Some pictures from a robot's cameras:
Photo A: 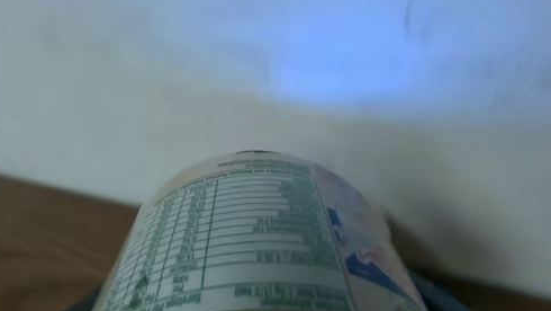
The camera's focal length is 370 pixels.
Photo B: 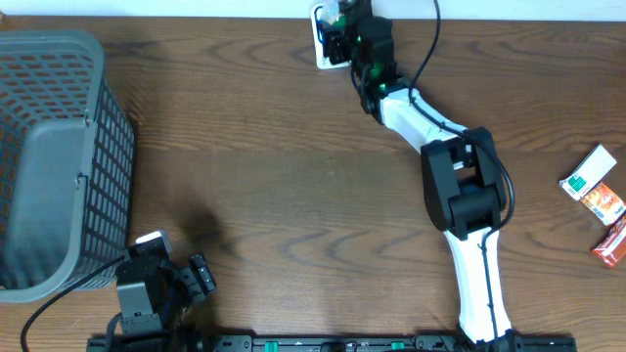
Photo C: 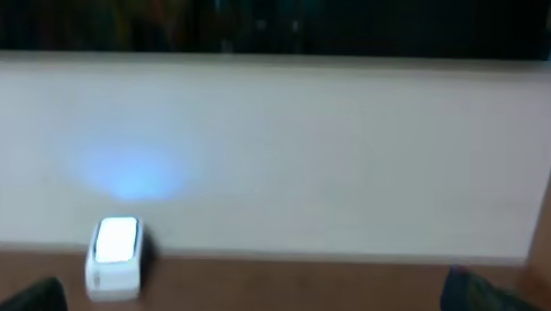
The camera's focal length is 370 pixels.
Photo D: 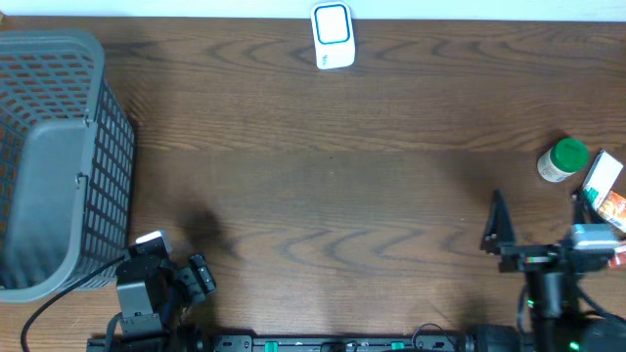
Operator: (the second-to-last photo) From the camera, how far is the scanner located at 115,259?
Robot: ~22.7 inches.
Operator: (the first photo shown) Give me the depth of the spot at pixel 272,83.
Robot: ~7.5 inches.
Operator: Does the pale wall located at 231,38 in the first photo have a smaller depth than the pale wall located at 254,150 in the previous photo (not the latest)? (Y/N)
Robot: Y.
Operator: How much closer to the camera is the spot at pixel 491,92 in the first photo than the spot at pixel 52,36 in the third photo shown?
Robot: 17.2 inches.
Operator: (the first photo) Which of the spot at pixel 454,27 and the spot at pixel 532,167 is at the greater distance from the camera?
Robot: The spot at pixel 532,167.
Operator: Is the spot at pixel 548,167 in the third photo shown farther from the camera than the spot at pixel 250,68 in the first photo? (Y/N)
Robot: Y.
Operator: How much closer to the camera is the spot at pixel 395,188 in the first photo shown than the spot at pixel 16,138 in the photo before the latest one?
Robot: 17.1 inches.
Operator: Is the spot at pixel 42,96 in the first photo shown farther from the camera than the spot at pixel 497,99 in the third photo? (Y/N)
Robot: N.
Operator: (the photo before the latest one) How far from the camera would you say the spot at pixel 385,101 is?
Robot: ~25.7 inches.
